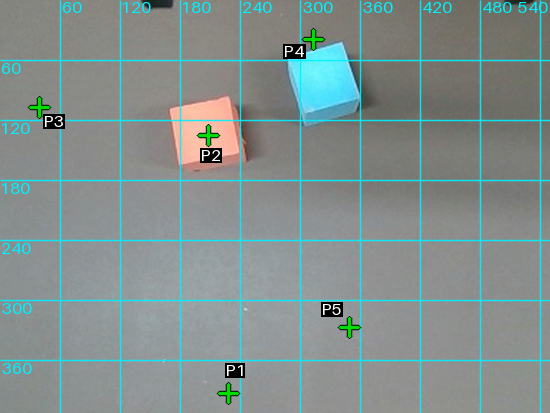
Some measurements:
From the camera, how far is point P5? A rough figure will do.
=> I'd say 589 mm.
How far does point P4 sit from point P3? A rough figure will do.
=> Roughly 314 mm.
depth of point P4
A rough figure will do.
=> That's 619 mm.
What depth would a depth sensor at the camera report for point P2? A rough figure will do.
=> It's 556 mm away.
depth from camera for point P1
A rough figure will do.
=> The depth is 591 mm.
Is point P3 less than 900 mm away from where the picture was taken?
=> yes
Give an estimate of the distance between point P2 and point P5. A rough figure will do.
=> Looks like 248 mm.
